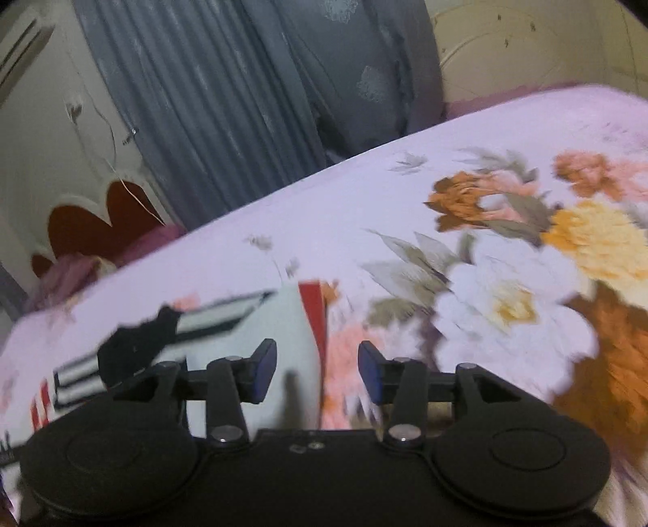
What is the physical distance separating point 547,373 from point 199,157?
151.9cm

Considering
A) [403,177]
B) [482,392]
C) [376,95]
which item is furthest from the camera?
[376,95]

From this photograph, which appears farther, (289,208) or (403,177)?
(289,208)

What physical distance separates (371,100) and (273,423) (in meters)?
1.270

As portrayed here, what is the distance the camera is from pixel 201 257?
1.366ft

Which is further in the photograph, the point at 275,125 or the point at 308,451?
the point at 275,125

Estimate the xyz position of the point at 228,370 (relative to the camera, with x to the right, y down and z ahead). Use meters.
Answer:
(-0.027, 0.030, 0.088)

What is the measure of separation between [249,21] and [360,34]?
527 millimetres

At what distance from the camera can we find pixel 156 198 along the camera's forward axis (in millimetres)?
1464

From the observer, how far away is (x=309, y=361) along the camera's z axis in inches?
8.09

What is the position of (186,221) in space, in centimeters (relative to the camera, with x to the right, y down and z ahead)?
(-70.1, -28.6, 150.2)

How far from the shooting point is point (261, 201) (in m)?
0.481

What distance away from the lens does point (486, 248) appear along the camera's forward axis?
0.222m

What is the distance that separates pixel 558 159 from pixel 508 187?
0.106 meters

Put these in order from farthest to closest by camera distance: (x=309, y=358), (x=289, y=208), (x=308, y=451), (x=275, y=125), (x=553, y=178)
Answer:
(x=275, y=125) → (x=289, y=208) → (x=553, y=178) → (x=309, y=358) → (x=308, y=451)

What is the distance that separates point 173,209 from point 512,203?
61.86 inches

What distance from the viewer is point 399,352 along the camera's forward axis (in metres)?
0.191

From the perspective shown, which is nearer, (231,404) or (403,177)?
(231,404)

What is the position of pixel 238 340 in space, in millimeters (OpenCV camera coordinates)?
(-69, 57, 254)

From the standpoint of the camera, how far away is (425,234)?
26.7 centimetres

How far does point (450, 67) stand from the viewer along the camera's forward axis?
1188mm

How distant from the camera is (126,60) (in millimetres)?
974

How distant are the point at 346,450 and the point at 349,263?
232 mm
